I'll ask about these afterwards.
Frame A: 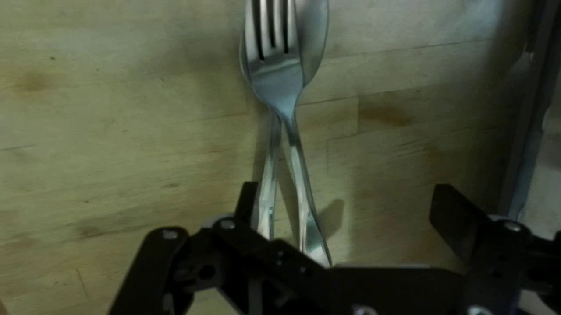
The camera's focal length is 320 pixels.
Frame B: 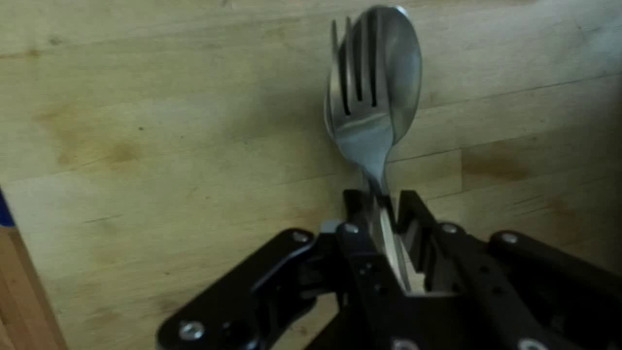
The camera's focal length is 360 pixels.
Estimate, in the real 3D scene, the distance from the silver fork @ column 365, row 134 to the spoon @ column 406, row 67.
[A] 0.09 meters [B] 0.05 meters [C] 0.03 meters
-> C
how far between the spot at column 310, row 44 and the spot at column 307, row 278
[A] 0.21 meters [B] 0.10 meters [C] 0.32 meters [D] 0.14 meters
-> B
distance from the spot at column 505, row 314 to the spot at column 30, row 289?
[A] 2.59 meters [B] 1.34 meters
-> B
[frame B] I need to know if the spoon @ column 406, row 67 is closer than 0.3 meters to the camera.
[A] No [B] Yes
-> B
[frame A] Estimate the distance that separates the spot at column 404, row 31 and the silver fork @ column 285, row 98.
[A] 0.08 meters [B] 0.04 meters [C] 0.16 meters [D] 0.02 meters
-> A
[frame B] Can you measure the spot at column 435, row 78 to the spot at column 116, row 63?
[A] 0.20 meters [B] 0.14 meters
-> B
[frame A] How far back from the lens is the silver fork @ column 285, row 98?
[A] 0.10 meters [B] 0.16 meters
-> B
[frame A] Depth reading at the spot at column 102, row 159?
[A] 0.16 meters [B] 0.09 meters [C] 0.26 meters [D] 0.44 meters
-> A
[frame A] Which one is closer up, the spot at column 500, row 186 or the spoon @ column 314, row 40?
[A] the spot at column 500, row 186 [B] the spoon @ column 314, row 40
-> B
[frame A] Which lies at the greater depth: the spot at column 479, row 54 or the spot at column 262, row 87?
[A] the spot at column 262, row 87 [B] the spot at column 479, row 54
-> B
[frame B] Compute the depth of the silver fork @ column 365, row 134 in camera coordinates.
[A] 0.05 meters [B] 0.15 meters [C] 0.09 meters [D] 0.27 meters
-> B
